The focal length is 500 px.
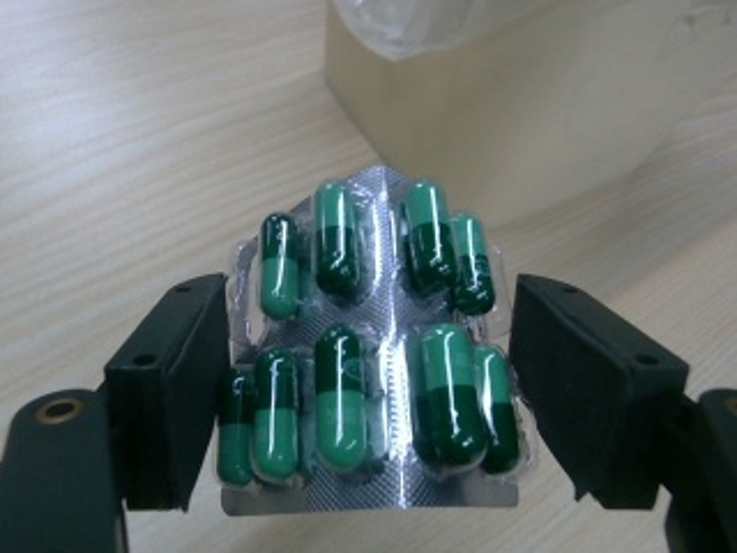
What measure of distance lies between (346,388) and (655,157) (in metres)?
0.272

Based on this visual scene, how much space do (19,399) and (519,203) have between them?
0.211 m

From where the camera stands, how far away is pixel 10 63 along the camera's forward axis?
0.244 metres

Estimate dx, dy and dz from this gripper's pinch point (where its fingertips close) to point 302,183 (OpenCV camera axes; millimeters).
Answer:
(-32, -51, 119)

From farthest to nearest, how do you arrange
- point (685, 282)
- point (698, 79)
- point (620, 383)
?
point (685, 282) > point (698, 79) > point (620, 383)

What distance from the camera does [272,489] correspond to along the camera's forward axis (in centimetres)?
8.1

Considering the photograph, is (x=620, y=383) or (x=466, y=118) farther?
(x=466, y=118)

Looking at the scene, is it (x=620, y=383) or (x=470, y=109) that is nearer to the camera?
(x=620, y=383)

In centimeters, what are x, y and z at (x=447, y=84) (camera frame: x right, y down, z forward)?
(2.9, -7.1, 18.6)

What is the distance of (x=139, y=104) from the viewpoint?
242mm

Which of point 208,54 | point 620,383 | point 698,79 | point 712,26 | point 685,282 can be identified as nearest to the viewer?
point 620,383

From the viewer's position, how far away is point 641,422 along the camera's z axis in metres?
0.072

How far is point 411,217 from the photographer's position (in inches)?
3.81

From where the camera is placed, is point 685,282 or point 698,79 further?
point 685,282

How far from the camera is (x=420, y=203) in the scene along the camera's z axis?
97 mm

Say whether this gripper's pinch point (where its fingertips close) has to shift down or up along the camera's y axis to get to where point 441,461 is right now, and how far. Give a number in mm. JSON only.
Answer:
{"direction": "down", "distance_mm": 21}

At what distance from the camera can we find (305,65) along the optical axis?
0.916 feet

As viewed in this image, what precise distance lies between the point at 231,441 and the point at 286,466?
12 mm

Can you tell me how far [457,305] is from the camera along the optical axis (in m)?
0.094

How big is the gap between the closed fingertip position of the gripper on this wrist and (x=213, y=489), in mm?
90

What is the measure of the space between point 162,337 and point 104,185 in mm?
172

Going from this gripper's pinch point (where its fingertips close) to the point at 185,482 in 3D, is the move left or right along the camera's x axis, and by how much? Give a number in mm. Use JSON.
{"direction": "left", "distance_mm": 29}

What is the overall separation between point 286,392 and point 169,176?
0.560ft

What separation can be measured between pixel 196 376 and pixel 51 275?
5.77 inches

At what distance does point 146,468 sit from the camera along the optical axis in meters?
0.068

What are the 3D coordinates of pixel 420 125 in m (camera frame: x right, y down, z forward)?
(0.021, -0.063, 0.212)

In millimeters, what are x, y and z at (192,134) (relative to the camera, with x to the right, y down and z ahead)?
(-86, -69, 238)
